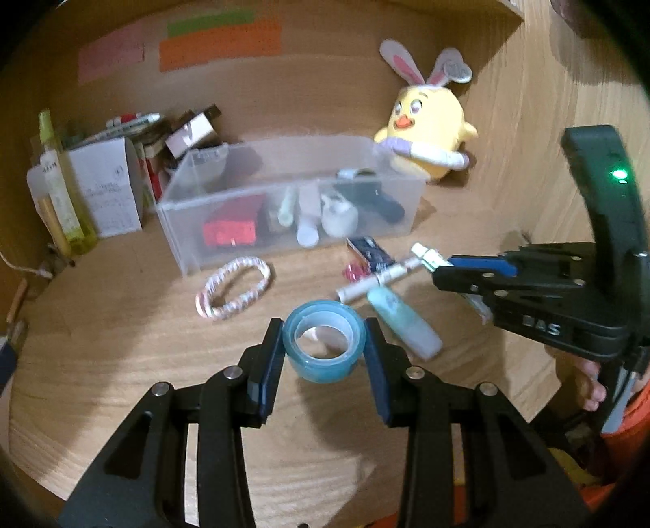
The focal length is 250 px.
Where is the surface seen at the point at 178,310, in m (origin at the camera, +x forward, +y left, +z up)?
(0.183, 0.124, -0.041)

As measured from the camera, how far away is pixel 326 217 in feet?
0.750

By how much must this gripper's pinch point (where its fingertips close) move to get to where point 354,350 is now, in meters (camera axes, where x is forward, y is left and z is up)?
(-0.026, -0.013, -0.004)

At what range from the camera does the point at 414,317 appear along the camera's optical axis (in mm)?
174

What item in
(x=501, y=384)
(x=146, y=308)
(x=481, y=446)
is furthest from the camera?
(x=146, y=308)

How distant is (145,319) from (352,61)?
48.7cm

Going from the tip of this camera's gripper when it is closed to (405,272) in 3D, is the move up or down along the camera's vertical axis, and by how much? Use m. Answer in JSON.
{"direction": "up", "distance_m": 0.026}

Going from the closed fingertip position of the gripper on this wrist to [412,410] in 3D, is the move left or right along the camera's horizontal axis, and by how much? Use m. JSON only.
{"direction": "right", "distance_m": 0.027}

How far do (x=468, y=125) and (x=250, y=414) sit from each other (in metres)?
0.397

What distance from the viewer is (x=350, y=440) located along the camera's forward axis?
0.119 meters

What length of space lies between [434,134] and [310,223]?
10.17 inches

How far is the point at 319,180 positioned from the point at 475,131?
0.863ft

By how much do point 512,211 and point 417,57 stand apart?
1.136 feet

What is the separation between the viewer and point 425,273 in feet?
0.752

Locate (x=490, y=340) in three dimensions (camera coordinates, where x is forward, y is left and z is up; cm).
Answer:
(16.9, -13.9, -6.6)

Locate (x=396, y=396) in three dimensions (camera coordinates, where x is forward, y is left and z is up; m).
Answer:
(0.067, -0.022, -0.041)

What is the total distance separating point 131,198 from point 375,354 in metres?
0.331

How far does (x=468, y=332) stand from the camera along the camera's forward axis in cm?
17.7

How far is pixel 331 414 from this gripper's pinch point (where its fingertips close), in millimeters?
58

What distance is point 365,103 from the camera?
1.317 ft

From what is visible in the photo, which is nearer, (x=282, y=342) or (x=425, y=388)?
(x=425, y=388)

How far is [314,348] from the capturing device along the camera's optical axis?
0.551 feet

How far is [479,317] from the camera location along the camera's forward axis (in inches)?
7.42

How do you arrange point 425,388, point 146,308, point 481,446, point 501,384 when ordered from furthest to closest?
point 146,308, point 501,384, point 425,388, point 481,446

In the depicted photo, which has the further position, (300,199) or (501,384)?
(300,199)

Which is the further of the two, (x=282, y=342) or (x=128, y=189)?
(x=128, y=189)

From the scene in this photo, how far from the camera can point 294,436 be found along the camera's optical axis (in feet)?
0.395
